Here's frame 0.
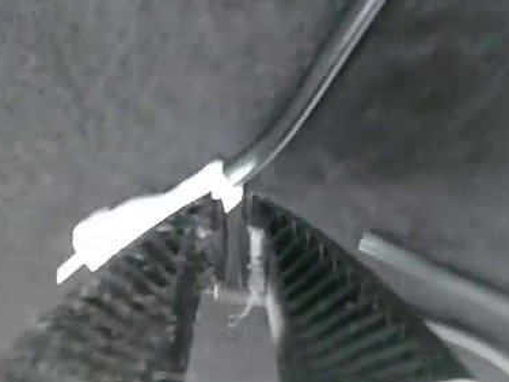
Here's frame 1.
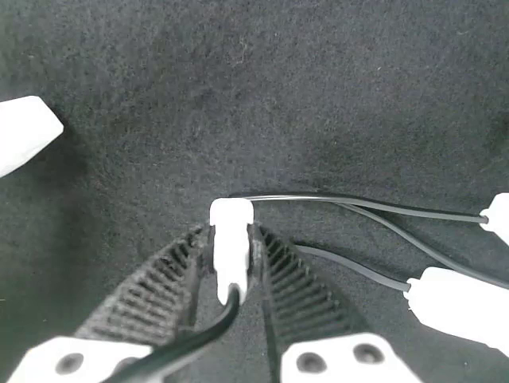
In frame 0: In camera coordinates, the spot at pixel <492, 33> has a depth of 10 centimetres.
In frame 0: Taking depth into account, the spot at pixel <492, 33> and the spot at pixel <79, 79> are 8 centimetres apart.
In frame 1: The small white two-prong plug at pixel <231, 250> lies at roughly 12 centimetres from the camera.
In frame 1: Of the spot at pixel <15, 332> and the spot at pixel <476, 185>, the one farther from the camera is the spot at pixel <15, 332>.
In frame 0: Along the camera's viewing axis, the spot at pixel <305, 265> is 11 centimetres out.
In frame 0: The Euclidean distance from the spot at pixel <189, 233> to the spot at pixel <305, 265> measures 2 centimetres.
